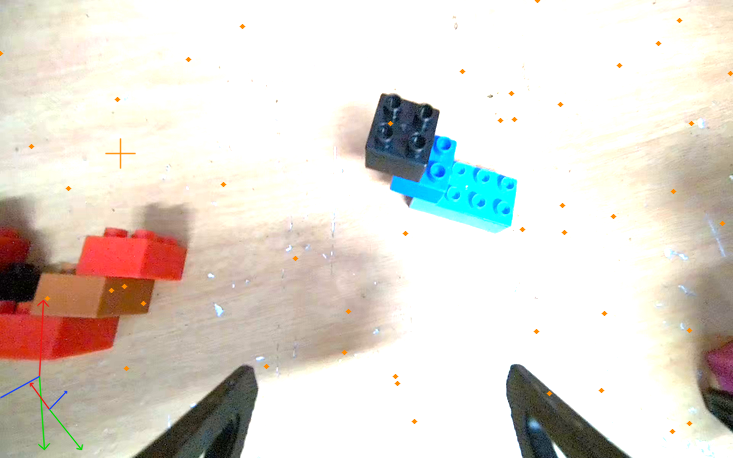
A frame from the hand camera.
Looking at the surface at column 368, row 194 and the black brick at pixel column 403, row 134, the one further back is the surface at column 368, row 194.
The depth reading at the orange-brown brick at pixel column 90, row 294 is 13 centimeters.
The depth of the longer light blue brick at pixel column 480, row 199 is 16 centimeters.
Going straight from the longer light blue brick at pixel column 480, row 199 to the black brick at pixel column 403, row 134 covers 7 centimeters.
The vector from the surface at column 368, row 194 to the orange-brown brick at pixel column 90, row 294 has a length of 16 centimeters.
